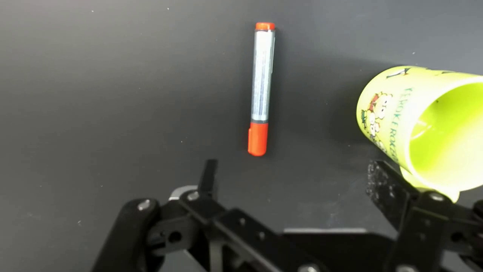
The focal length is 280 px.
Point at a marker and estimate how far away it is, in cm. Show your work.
Position in the image: (264, 46)
Edge pixels: (257, 155), (265, 22)
Span in pixels = √((265 - 257)² + (155 - 22)²) = 133 px
True span ≈ 12.8 cm
Distance = focal length × true span / span in pixels = 280 × 12.8 / 133 = 26.9 cm
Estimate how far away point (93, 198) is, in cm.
32.5
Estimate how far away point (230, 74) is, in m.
0.277
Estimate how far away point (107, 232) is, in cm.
34.0
